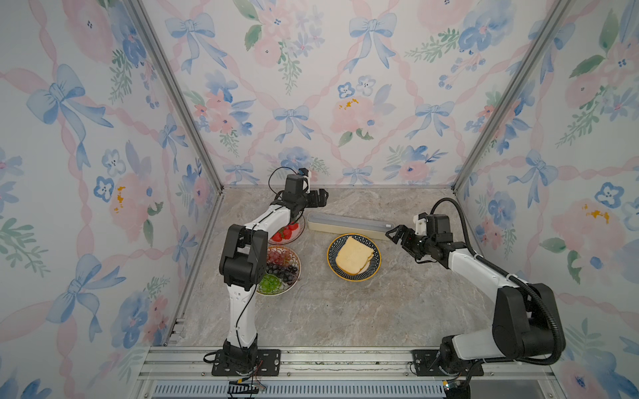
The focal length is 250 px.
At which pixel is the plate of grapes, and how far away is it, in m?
(285, 266), 0.929 m
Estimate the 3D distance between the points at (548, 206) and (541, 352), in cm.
52.3
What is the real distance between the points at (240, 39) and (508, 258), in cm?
121.1
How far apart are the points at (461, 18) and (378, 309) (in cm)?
95.8
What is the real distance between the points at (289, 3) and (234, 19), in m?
0.170
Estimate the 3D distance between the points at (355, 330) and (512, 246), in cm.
64.9
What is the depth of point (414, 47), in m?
0.813
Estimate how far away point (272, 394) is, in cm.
71.5
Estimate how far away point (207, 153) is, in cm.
110.5
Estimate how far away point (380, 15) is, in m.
0.746
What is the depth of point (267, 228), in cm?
61.8
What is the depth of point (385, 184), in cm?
126.1
